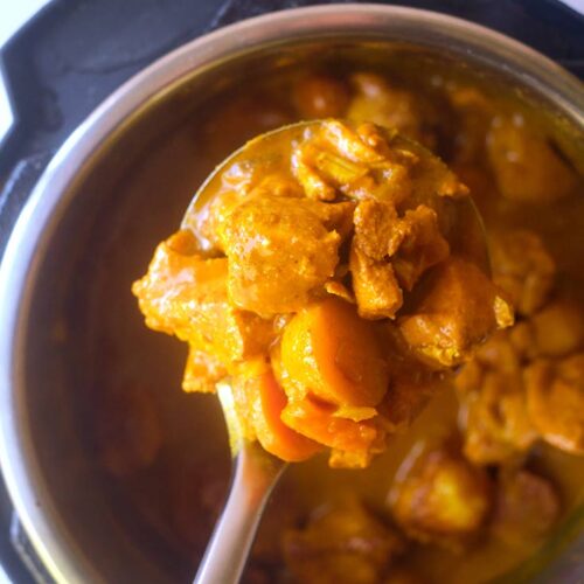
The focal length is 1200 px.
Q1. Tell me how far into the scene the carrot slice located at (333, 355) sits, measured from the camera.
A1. 33.3 cm

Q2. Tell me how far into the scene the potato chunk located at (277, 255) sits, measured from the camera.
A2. 32.6 cm

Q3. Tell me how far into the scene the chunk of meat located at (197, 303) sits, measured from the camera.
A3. 35.1 cm

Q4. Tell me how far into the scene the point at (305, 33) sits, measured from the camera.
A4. 37.9 cm

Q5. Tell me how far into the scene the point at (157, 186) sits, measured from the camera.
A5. 43.5 cm

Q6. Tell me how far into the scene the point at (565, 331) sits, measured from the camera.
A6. 43.6 cm

